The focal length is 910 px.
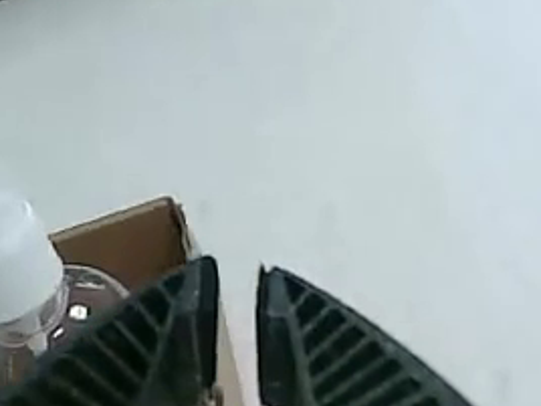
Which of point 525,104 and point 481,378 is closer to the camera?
point 481,378

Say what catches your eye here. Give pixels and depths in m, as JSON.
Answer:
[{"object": "cardboard box", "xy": [136, 225], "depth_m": 0.317}]

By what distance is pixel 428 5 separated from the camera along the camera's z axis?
419 mm

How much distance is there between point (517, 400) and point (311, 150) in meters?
0.14

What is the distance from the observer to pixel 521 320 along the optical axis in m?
0.30

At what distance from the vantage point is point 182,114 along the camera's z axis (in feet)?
1.36

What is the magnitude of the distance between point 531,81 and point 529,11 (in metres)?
0.04

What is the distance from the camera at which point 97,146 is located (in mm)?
416

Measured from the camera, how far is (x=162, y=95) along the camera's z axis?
428 millimetres

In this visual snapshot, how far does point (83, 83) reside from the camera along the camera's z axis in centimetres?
45.0

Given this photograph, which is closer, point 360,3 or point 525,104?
point 525,104

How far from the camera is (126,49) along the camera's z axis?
1.505ft

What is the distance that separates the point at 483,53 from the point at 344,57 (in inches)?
2.45

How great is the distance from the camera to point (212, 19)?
0.46 m

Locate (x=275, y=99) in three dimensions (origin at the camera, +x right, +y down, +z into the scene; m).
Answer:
(0.002, -0.046, 0.405)

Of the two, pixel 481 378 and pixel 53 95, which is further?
pixel 53 95

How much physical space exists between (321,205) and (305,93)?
66mm

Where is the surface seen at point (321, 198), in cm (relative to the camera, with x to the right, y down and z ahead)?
(2.0, -0.2, 36.0)
